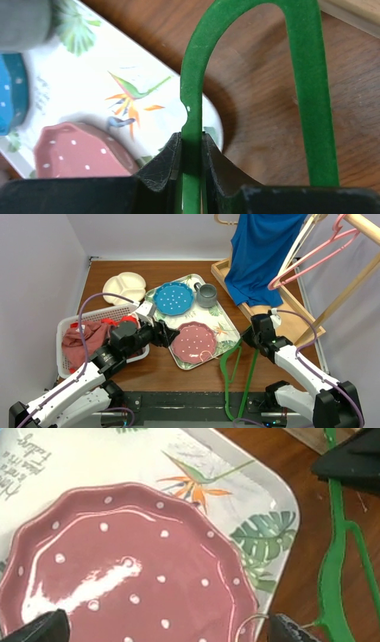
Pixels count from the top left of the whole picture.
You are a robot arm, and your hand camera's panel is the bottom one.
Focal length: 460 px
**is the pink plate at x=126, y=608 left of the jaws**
Yes.

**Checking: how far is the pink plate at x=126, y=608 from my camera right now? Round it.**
14 inches.

